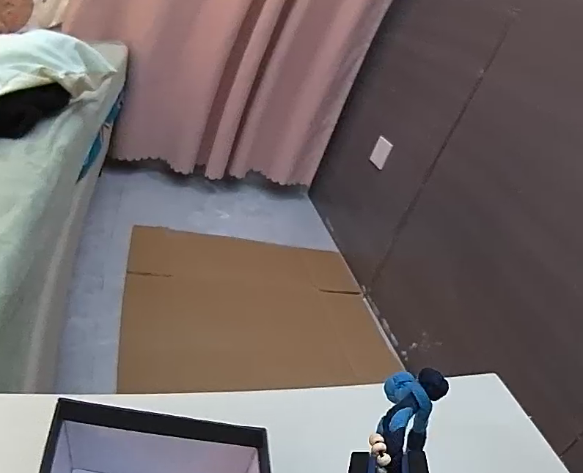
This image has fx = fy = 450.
[request] Need depth of the point at <108, 233> from the camera. (Unit: millimeters)
[reply] 1207 mm.
[request] I'm wondering how far the point at <362, 113> is from the point at <108, 233>. (Unit: millimeters)
[reply] 909 mm.
[request] At what distance from the camera does the point at <446, 198> appear (millimeters)?
[reply] 1042 mm.
[request] Please estimate how far the point at <177, 458> lies from the point at <232, 316>. (Unit: millimeters)
[reply] 866 mm.
[request] I wonder if the point at <301, 428> is further away from the camera than the point at <177, 458>.
[reply] Yes.
[request] distance from the point at <300, 190> to the point at <301, 428> (millimeters)?
[reply] 1609 mm.
